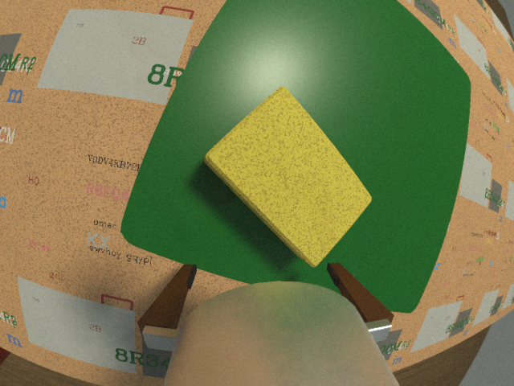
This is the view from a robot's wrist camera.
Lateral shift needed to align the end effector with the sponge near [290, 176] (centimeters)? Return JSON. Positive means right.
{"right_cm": 1.6}
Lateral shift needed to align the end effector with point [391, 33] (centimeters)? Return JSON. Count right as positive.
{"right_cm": 14.6}
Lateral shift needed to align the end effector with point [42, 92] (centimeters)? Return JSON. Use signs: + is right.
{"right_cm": -17.1}
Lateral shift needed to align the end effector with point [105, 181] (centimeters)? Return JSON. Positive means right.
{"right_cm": -11.0}
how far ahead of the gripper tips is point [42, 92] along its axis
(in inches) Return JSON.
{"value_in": 0.4}
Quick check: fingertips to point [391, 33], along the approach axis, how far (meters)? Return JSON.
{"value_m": 0.093}
